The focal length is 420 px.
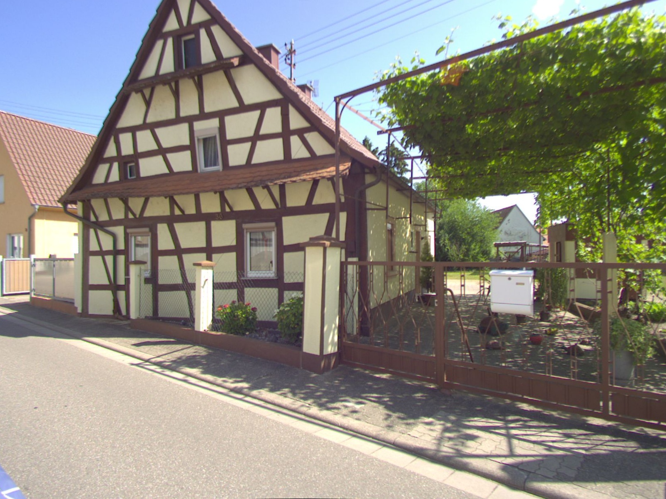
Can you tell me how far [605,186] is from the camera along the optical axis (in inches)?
367

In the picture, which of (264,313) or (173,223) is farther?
(173,223)

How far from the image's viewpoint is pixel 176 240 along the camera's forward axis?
8.99 metres

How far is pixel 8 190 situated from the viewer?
17608 millimetres

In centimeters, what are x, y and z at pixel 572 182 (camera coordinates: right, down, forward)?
(669, -183, 1210)

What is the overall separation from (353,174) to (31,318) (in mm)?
9677

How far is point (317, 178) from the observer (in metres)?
7.34

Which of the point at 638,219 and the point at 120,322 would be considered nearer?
the point at 638,219

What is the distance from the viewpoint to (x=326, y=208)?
25.7 ft

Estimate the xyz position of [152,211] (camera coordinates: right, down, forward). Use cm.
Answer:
(-409, -84, 914)

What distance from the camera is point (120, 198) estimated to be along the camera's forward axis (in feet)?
29.2

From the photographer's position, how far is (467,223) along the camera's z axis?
51384 millimetres

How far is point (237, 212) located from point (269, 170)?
1130mm

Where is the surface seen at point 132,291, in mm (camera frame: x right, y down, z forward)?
(-4616, 944, 9294)

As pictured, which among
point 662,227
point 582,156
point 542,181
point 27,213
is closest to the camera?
point 662,227

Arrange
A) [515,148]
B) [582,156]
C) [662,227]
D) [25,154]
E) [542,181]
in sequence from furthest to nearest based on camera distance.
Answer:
1. [25,154]
2. [542,181]
3. [582,156]
4. [515,148]
5. [662,227]

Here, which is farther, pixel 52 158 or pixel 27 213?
pixel 52 158

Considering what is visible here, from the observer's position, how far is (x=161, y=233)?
9089mm

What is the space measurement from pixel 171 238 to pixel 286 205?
2.91 metres

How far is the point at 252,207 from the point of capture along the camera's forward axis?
27.6ft

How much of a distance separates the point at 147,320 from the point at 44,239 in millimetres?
11087

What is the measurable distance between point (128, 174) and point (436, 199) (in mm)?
10239

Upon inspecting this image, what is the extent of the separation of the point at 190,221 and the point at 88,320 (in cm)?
376
